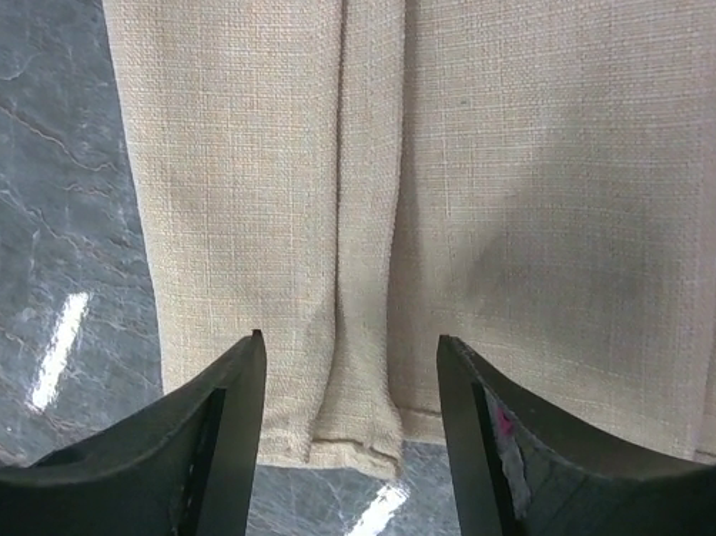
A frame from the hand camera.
[request] Quick one: is the cloth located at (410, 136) leftward of the tool tip?
[reply] no
[request] How far should I advance the hand so its fingertips are level with the cloth? (in millimeters)
[reply] Around 49 mm forward.
